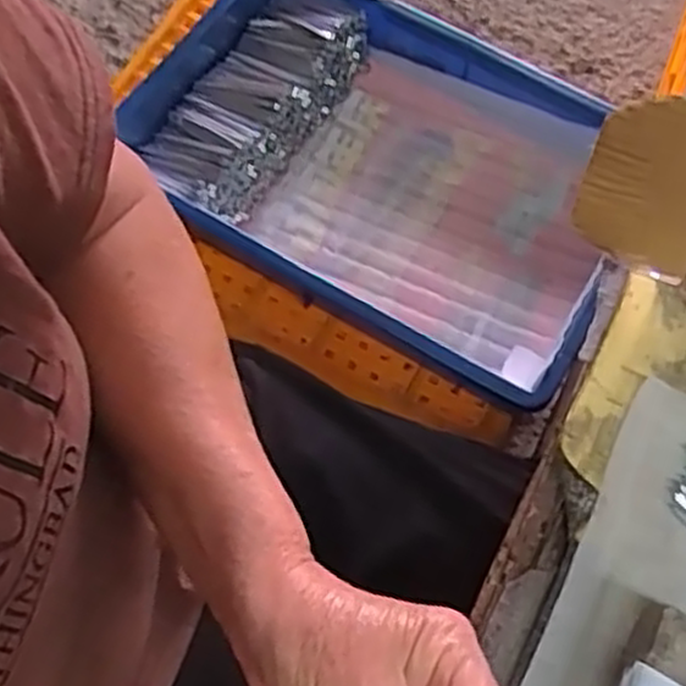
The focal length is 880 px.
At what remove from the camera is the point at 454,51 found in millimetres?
774

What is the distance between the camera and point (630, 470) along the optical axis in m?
0.417

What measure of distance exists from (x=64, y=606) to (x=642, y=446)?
269 mm

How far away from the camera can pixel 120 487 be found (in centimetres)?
37.0

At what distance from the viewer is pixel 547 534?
0.416 meters

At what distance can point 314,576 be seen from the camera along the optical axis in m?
0.320

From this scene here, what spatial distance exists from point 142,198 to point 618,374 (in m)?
0.242

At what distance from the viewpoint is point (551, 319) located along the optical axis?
2.395ft

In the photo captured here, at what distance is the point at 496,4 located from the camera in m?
1.183

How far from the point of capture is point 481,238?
76.6 cm

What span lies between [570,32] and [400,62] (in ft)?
1.534

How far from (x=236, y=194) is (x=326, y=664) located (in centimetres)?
51.9

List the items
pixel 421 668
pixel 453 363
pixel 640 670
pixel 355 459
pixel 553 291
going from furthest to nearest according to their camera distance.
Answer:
pixel 553 291 > pixel 453 363 > pixel 355 459 > pixel 640 670 > pixel 421 668

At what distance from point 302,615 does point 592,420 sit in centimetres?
19.2

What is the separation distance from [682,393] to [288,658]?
9.63 inches

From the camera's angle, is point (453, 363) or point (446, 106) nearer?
point (453, 363)

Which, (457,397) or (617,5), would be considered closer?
(457,397)

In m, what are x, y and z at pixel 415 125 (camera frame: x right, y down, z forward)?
(0.067, -0.200, 0.807)

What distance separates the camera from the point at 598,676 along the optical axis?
37.3cm

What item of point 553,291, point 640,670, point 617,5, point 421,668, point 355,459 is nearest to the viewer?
point 421,668

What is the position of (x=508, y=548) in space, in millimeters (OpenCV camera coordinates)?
(82, 102, 426)

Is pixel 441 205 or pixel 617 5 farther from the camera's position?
pixel 617 5

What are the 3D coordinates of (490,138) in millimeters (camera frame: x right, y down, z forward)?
(136, -188, 801)
